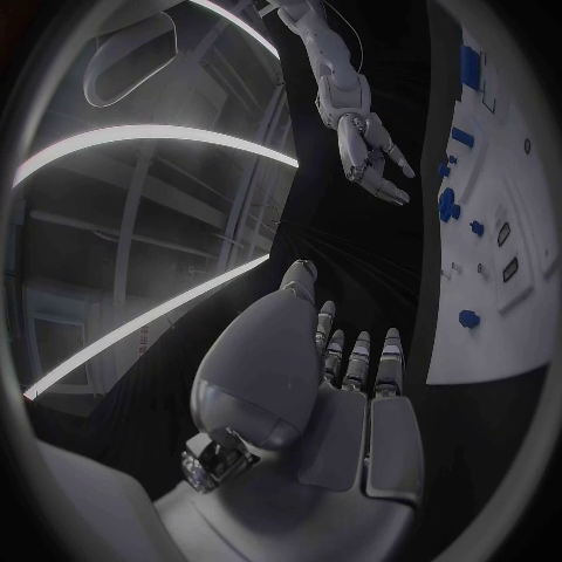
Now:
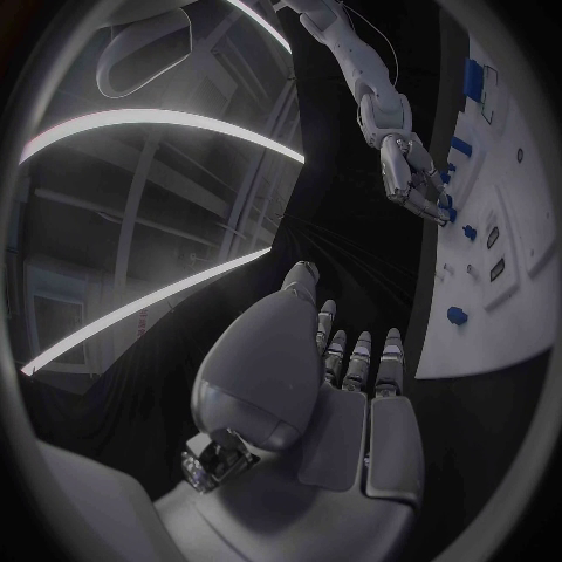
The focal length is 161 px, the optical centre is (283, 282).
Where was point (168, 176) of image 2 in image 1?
[162, 190]
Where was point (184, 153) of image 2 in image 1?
[177, 167]
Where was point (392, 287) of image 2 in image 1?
[394, 285]
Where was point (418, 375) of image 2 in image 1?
[429, 380]
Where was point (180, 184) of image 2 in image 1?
[175, 198]
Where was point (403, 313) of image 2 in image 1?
[406, 310]
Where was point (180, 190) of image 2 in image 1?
[176, 203]
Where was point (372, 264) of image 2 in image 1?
[373, 263]
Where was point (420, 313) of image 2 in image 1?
[427, 313]
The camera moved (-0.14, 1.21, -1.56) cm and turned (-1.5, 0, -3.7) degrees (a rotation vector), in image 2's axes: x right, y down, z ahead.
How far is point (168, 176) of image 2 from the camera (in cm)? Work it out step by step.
In image 1: (162, 190)
Lens distortion: too large to triangulate
Depth by eye ≈ 141.4 cm
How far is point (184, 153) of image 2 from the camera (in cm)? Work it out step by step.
In image 1: (177, 167)
Lens distortion: too large to triangulate
Depth by eye ≈ 152.6 cm
